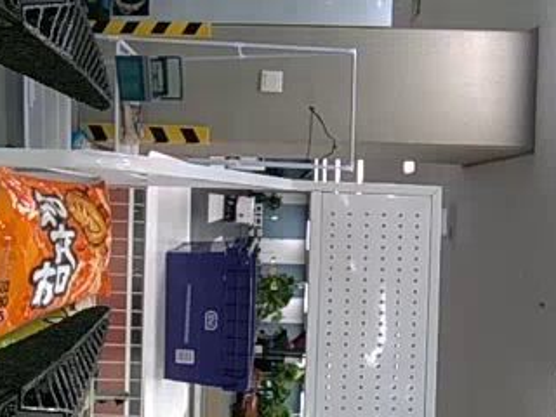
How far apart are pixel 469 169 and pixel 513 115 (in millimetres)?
762

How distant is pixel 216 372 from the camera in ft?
4.556

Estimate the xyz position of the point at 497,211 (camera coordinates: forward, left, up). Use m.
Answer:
(2.525, -1.445, -0.017)

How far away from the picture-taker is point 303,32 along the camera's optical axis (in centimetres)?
216.7

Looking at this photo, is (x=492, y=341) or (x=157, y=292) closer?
(x=157, y=292)

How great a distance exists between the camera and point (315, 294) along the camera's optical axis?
0.565 meters

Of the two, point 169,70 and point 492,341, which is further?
point 492,341

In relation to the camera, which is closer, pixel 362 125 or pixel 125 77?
pixel 125 77

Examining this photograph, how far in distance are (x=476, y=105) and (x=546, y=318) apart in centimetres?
121.7

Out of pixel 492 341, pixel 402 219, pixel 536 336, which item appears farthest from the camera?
pixel 492 341

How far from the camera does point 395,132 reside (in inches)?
86.11

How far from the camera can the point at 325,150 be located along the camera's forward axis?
7.248 feet

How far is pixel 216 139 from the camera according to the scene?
7.284 ft

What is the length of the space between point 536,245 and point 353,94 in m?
1.322

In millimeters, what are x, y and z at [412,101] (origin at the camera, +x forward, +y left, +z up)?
(2177, -768, 613)

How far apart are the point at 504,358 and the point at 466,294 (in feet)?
1.944

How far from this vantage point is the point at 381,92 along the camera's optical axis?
7.146 feet

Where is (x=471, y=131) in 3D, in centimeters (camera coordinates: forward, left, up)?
(217.6, -110.1, 44.1)

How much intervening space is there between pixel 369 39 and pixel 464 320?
2174 millimetres

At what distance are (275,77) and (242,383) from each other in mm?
1615

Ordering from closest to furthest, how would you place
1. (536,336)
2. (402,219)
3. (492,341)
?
1. (402,219)
2. (536,336)
3. (492,341)

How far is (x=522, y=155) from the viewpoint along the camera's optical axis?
2287 millimetres

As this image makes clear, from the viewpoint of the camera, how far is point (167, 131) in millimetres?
2184
